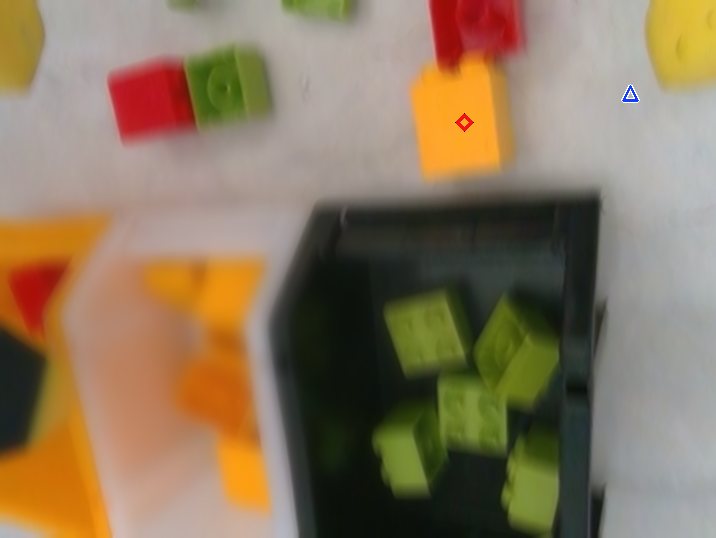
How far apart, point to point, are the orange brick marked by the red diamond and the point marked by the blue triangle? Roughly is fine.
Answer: 7 centimeters.
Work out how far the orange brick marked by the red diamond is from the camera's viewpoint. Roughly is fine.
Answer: 23 centimeters.
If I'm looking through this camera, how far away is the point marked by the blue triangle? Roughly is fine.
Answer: 24 centimeters.
